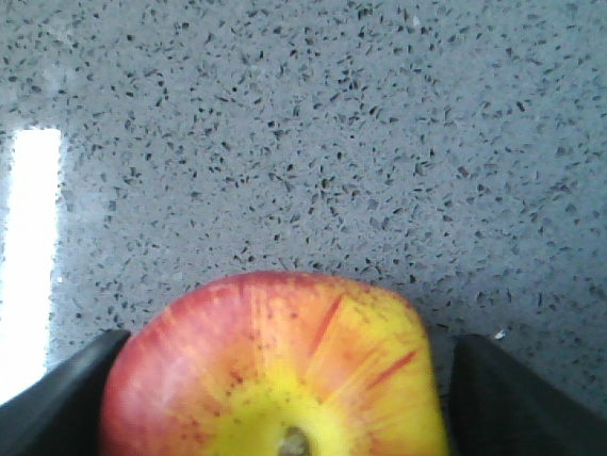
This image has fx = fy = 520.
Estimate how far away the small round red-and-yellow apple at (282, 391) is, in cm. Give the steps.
Actual size ≈ 5.8 cm
Endpoints: (105, 391), (437, 391)
Size in the image = 437 - 105 = 332 px
Distance = focal length · actual size / size in the image = 520 · 5.8 / 332 = 9.1 cm
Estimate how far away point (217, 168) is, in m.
0.156
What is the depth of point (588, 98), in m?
0.155
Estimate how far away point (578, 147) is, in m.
0.154
